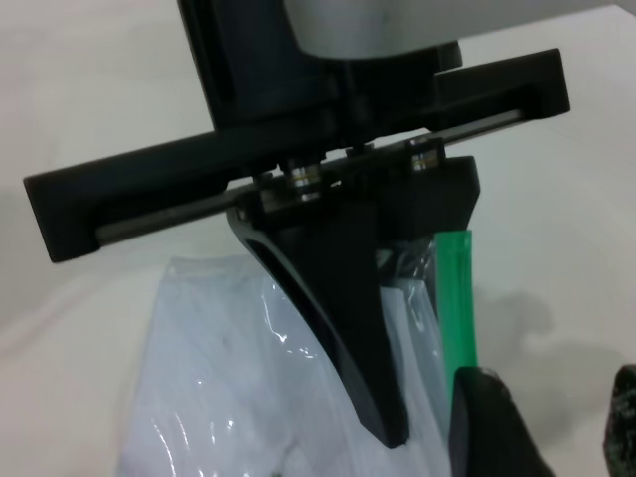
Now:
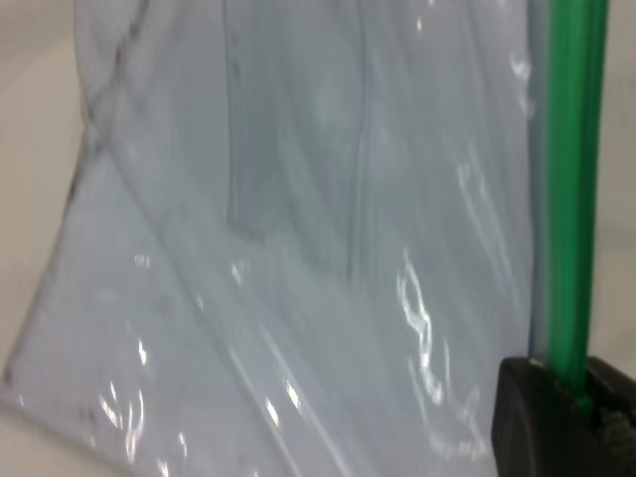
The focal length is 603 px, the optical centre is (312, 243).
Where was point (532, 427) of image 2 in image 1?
on the gripper
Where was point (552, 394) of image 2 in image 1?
on the gripper
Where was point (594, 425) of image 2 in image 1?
on the gripper
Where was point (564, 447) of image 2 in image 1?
on the gripper
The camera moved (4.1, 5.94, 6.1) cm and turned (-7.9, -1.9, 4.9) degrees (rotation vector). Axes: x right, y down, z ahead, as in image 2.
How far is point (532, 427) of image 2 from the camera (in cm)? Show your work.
In image 1: it moves with the camera, so can't triangulate
Depth by eye ≈ 11.0 cm
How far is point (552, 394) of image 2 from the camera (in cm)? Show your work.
In image 1: it moves with the camera, so can't triangulate
Depth by eye ≈ 11.0 cm
